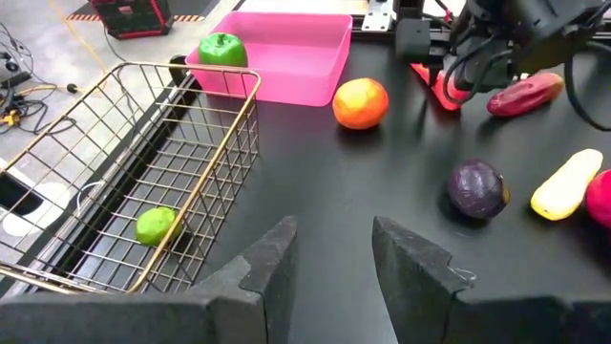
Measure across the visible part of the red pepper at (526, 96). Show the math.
True size ≈ 4.5 cm
Edges: (519, 82), (532, 109)
Apparent size = √((532 - 519)² + (109 - 82)²) = 30 px
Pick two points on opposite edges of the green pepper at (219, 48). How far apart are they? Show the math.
True size ≈ 7.7 cm
Edges: (199, 47), (245, 51)
Apparent size = √((245 - 199)² + (51 - 47)²) = 46 px
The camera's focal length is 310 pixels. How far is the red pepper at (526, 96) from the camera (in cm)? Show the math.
Distance = focal length · true size / apparent size = 310 · 4.5 / 30 = 46.5 cm
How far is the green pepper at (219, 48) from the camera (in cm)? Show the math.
Distance = focal length · true size / apparent size = 310 · 7.7 / 46 = 51.9 cm
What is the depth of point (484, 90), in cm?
37.7
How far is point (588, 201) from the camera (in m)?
0.33
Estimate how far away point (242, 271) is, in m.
0.07
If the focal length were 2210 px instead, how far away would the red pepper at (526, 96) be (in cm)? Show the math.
Distance = focal length · true size / apparent size = 2210 · 4.5 / 30 = 331.5 cm
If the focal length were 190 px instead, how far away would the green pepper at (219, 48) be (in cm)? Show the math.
Distance = focal length · true size / apparent size = 190 · 7.7 / 46 = 31.8 cm
